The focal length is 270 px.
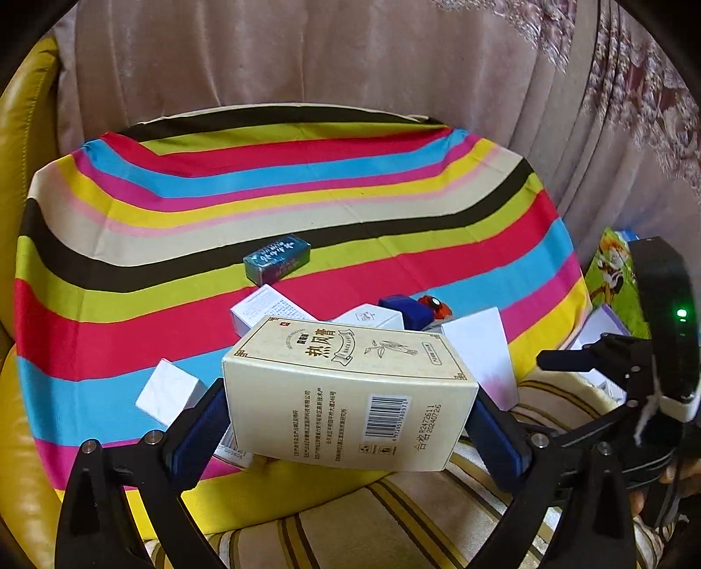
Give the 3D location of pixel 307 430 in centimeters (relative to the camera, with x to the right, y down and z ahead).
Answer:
(-1.4, 4.7, 9.2)

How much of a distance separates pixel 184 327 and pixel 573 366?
1.141 ft

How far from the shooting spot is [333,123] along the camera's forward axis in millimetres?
502

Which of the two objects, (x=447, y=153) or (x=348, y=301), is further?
(x=447, y=153)

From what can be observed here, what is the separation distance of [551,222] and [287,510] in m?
0.56

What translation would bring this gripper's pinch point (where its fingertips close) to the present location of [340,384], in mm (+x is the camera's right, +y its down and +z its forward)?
(-1, -8, -44)

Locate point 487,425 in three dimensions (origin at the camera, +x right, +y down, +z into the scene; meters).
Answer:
(0.049, 0.042, 0.078)

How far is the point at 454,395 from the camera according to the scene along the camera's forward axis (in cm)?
8.6

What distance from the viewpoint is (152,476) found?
0.05 m

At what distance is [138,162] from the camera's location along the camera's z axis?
326mm

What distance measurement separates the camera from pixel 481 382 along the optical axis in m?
0.18

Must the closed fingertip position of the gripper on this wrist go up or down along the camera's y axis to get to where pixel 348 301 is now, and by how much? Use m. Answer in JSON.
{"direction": "up", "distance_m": 0.037}

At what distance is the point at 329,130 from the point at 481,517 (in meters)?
0.66

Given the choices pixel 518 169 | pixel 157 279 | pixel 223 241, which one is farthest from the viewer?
pixel 518 169

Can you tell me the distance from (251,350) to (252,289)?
18.9 cm

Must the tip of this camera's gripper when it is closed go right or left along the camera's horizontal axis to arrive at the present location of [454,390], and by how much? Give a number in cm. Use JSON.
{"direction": "right", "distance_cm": 3.8}

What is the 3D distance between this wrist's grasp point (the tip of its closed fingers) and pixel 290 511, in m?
0.11

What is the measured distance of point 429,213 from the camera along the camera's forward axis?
456 millimetres

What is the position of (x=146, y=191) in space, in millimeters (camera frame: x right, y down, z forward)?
(-331, -186, 332)

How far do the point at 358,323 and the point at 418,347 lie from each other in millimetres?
91

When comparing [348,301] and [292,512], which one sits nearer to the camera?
[292,512]

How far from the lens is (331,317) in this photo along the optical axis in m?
0.26

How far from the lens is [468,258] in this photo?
0.38 m

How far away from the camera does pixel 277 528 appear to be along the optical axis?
0.12 metres

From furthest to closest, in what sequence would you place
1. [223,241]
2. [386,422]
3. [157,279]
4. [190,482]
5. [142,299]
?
[223,241], [157,279], [142,299], [386,422], [190,482]

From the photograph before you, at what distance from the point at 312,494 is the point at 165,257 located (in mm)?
311

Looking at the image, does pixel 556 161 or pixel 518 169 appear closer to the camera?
pixel 518 169
